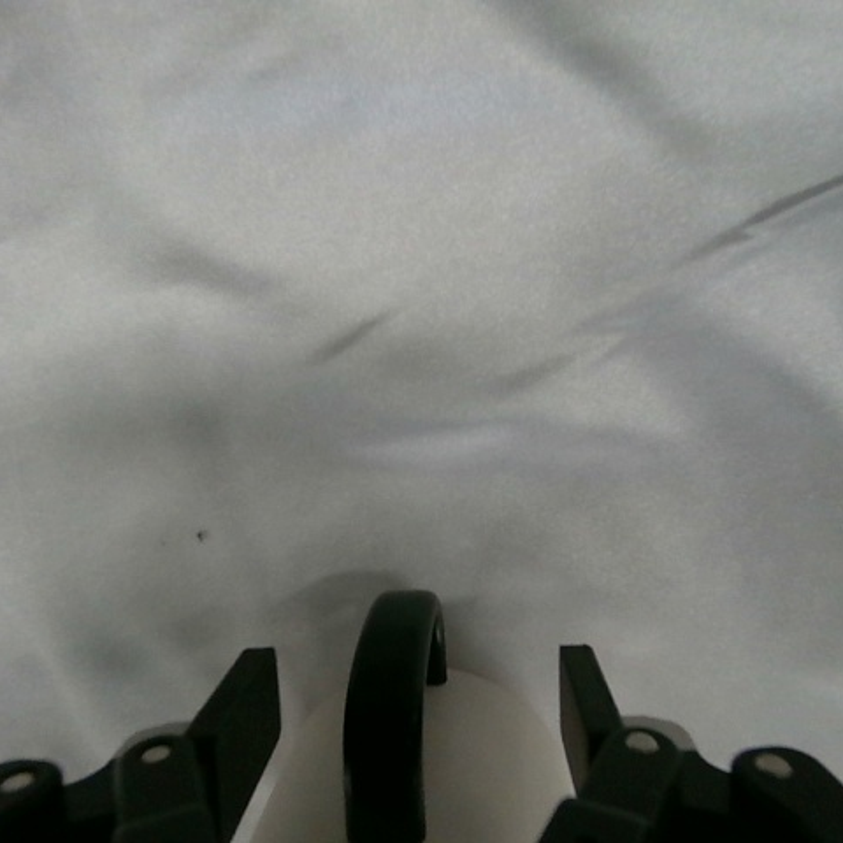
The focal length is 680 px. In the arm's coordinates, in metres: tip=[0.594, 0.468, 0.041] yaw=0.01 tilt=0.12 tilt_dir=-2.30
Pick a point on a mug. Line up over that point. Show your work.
Mug: at (494, 757)
Where the gripper would land: (419, 671)
Gap right in the image ~ 0.018 m
Gap up in the image ~ -0.022 m
Image right, in the arm's axes = (cos(yaw), sin(yaw)) = (cos(0.01), sin(0.01)) = (1.000, 0.010)
Image up, in the arm's axes = (-sin(yaw), cos(yaw)) = (-0.010, 1.000)
Move = gap right * image right + gap up * image up = 0.018 * (1.000, 0.010) + (-0.022) * (-0.010, 1.000) = (0.018, -0.022) m
Goal = tip + move = (0.594, 0.468) + (0.018, -0.022) = (0.612, 0.446) m
Length of the move = sqrt(0.018**2 + (-0.022)**2) = 0.028 m
Lined up before moving (within 0.02 m)? 0.028 >= 0.02, so no
